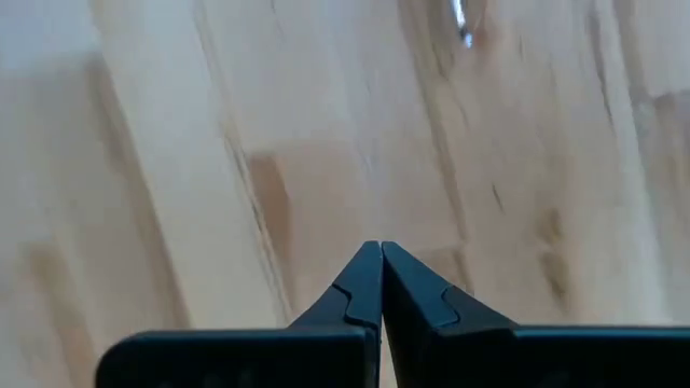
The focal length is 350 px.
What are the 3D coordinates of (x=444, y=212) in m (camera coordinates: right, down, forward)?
(0.042, 0.008, 0.156)

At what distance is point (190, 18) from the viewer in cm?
14.3

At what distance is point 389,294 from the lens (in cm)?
8.4

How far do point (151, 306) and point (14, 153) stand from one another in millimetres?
83

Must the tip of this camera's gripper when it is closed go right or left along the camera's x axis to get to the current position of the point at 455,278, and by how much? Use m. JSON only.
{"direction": "right", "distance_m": 0.037}

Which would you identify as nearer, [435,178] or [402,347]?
[402,347]

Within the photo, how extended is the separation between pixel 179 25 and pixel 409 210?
12.4 cm

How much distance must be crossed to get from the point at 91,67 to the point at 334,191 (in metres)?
0.11

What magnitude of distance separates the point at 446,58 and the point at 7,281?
20.8 centimetres

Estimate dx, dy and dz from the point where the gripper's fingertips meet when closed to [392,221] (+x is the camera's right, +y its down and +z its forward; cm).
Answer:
(0.8, -0.7, 4.5)

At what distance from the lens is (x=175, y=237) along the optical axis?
148mm

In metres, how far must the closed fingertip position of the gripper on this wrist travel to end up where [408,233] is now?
0.05

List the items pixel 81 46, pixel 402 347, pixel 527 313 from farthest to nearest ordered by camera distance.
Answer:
pixel 527 313 → pixel 81 46 → pixel 402 347

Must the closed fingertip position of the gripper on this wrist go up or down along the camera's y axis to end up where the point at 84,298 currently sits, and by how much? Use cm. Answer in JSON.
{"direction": "down", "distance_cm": 2.5}

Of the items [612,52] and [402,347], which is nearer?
[402,347]

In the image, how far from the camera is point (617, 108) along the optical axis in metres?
0.16

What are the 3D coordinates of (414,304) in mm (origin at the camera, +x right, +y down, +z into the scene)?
(13, 21, 69)

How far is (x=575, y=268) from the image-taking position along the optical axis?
0.531ft

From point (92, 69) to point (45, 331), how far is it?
0.368ft

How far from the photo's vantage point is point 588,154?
15.8cm

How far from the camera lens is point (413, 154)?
6.02 inches

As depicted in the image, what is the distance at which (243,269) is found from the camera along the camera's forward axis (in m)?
0.15

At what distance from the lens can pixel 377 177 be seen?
153 mm

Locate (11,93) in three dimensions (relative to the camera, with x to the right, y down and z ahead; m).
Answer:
(-0.137, -0.041, 0.140)

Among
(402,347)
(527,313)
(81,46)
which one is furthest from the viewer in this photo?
(527,313)

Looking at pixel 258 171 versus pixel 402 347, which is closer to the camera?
pixel 402 347
